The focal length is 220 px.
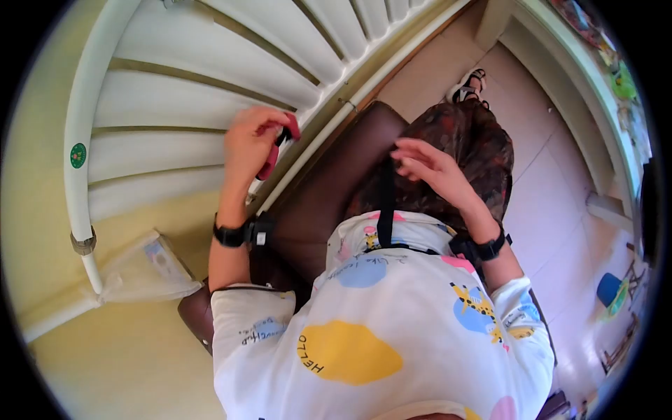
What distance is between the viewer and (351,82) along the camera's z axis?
0.634 m

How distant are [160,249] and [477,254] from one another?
2.327 feet

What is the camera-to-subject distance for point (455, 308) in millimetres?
202

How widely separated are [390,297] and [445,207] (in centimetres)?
27.0

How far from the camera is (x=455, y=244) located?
0.312 meters

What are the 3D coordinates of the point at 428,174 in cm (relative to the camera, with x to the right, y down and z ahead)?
(14.2, -5.4, 28.1)

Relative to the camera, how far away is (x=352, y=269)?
0.915 ft

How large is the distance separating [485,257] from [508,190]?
11.03 inches

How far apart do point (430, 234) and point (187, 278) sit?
1.920 ft

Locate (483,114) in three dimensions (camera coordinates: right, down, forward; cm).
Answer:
(48.8, -31.0, 49.8)

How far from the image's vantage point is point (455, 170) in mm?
267

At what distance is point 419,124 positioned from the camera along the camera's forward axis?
40.6cm

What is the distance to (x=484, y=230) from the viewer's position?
0.261m

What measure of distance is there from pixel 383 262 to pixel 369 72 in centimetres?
64.8

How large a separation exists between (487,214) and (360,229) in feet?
0.785

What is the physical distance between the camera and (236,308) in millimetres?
260

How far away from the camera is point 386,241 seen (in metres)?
0.373

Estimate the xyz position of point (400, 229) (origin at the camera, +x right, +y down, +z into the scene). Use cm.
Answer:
(13.2, 3.1, 38.3)
